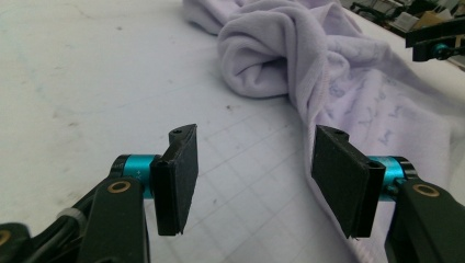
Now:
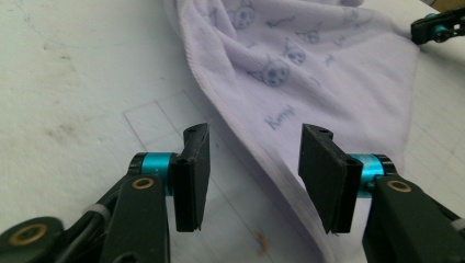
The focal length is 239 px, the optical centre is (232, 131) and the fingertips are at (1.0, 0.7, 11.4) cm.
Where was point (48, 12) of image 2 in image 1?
[58, 81]
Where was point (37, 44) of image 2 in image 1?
[47, 113]
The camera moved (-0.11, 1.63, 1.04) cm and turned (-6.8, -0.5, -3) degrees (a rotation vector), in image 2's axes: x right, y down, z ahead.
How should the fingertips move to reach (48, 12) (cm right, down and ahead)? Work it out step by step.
Match in image 1: (58, 81)
Lens distortion: small
With the camera's turn undone = (58, 81) rotated by (6.8, 0.5, 3) degrees = (59, 42)
Shift in y = 42 - 12 = 30 px
Pixels from centre = 42 - 131 = -89 px
Depth = (focal length * move down - pixels from centre * move ahead) / shift = (239 * 1.63 - (-89) * 1.04) / 30 = (389.57 - (-92.56)) / 30 = 482.13 / 30 = 16.1 cm
Right of the camera = (x - centre x) * depth / focal length = (48 - 232) * 16.1 / 239 = -12.4 cm
Down from the camera = (y - centre y) * depth / focal length = (12 - 131) * 16.1 / 239 = -8.0 cm
Offset = (right, down, depth) - fingertips = (-12.4, -8.0, 16.1) - (1.0, 0.7, 11.4) = (-13.4, -8.7, 4.7) cm
Would closing now pinch that exact spot? no
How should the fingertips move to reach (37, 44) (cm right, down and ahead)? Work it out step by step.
Match in image 1: (47, 113)
Lens distortion: small
With the camera's turn undone = (47, 113) rotated by (6.8, 0.5, 3) degrees = (49, 75)
Shift in y = 75 - 44 = 31 px
Pixels from centre = 75 - 131 = -56 px
Depth = (focal length * move down - pixels from centre * move ahead) / shift = (239 * 1.63 - (-56) * 1.04) / 31 = (389.57 - (-58.24)) / 31 = 447.81 / 31 = 14.4 cm
Right of the camera ~ -11.9 cm
Down from the camera ~ -5.4 cm
Offset = (right, down, depth) - fingertips = (-11.9, -5.4, 14.4) - (1.0, 0.7, 11.4) = (-12.9, -6.1, 3.0) cm
Would closing now pinch that exact spot? no
